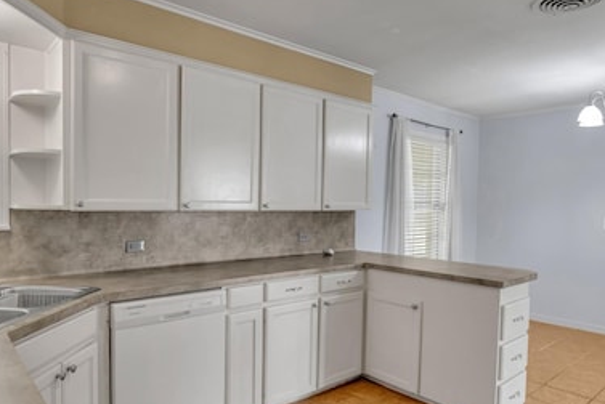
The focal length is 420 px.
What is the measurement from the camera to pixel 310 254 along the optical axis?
140 inches

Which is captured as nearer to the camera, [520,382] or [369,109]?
[520,382]

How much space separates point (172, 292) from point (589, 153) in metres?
4.74

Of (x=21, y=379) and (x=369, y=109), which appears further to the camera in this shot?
(x=369, y=109)

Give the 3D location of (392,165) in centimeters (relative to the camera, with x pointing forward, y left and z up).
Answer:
(435, -89, 37)

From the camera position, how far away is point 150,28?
238 centimetres

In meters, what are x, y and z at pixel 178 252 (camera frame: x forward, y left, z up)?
(2.76, 0.84, -0.34)

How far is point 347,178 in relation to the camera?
11.5ft

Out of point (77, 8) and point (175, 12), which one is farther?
point (175, 12)

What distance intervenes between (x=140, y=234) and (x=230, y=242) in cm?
68

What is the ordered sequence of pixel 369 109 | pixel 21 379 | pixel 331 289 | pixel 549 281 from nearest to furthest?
pixel 21 379
pixel 331 289
pixel 369 109
pixel 549 281

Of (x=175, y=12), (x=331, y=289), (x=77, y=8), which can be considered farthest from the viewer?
(x=331, y=289)

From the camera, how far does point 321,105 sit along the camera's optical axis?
129 inches

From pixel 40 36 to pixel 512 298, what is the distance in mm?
3007

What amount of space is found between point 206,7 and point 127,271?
168 centimetres

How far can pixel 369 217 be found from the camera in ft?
14.0

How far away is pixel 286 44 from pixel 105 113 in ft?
4.88

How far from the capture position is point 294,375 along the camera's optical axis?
2.75m

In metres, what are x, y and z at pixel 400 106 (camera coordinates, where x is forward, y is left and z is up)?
(4.55, -1.02, 1.02)

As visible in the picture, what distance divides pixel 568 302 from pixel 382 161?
8.87ft

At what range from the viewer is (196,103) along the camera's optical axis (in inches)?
100

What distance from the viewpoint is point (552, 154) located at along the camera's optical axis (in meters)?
5.09

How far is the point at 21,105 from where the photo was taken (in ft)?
7.08
